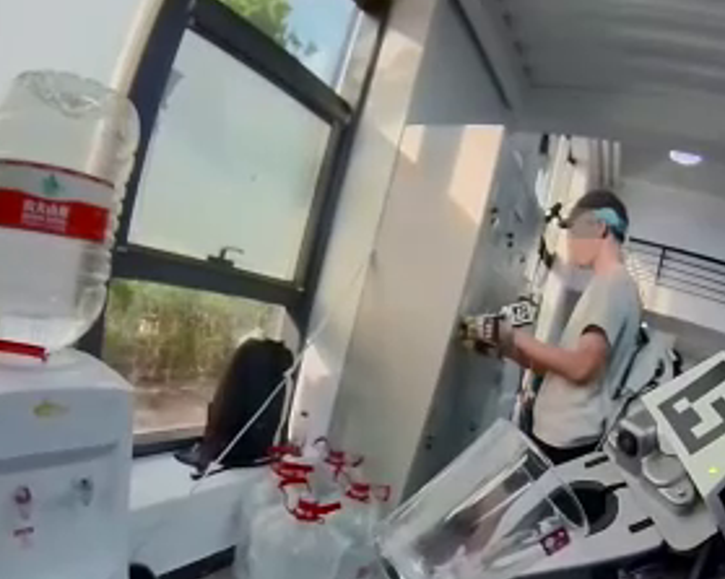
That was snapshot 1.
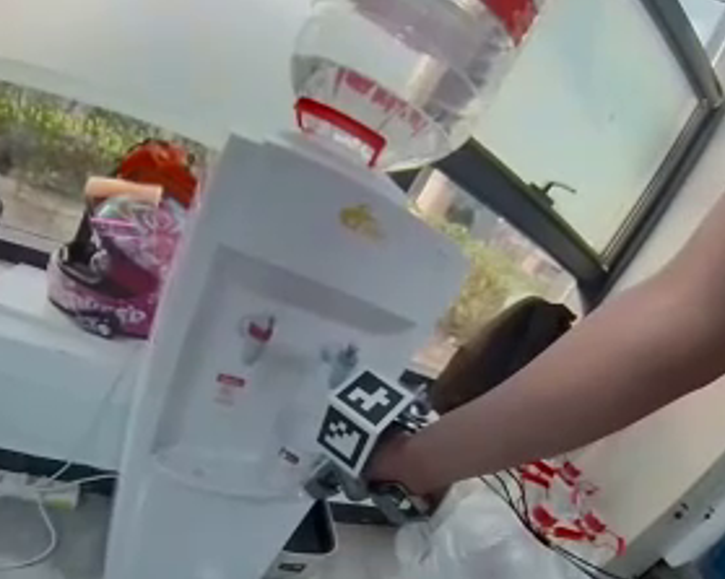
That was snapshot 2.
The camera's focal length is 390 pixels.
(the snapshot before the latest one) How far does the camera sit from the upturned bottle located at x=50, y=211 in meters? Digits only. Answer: 0.50
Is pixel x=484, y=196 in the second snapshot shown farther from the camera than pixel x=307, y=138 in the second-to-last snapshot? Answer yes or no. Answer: No
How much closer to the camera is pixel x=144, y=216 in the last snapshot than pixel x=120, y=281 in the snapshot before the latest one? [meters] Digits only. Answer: 0.51
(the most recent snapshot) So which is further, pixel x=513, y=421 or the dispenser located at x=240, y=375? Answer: dispenser located at x=240, y=375
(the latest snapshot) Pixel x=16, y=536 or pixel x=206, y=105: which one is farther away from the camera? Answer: pixel x=206, y=105
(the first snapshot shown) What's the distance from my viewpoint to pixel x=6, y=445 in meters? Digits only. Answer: 0.42
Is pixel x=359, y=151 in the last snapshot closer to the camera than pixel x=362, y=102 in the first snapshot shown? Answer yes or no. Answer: Yes
